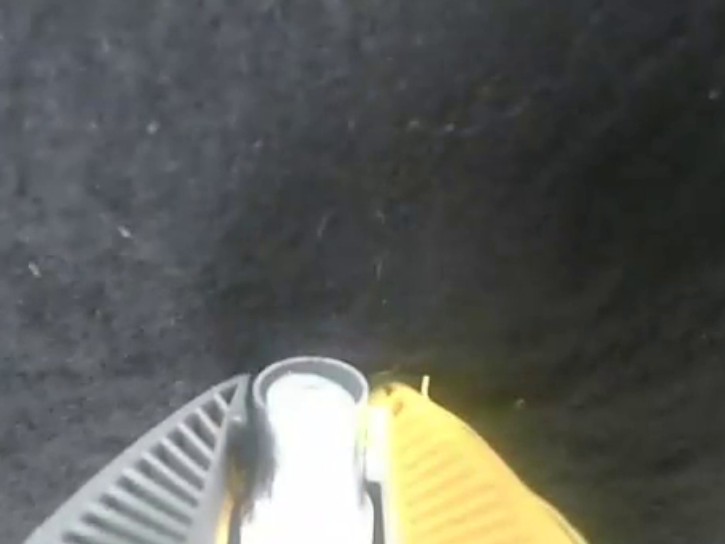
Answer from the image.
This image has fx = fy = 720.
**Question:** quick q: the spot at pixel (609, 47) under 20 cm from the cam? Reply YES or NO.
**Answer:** YES

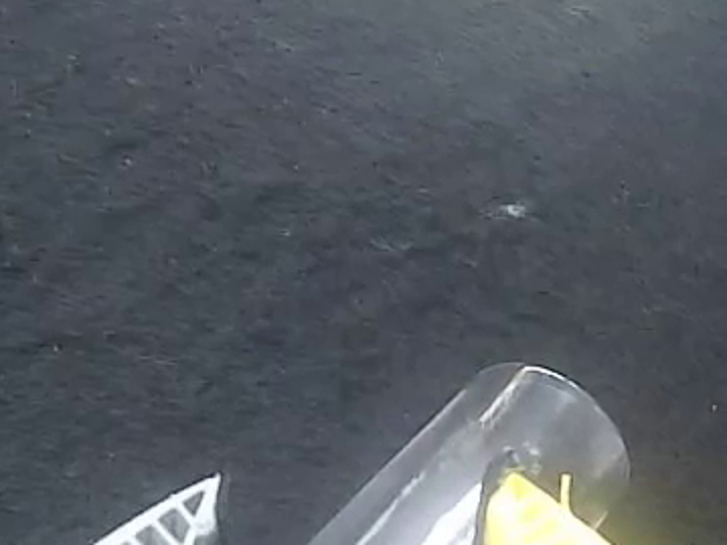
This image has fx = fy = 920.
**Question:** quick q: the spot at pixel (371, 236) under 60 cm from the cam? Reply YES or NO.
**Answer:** YES

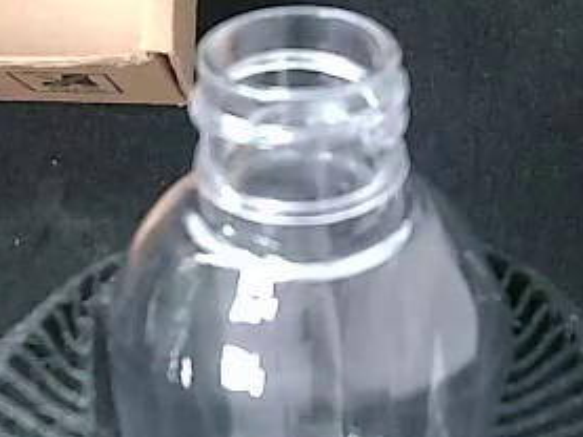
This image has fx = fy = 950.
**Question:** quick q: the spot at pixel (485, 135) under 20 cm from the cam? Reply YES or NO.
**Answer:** NO

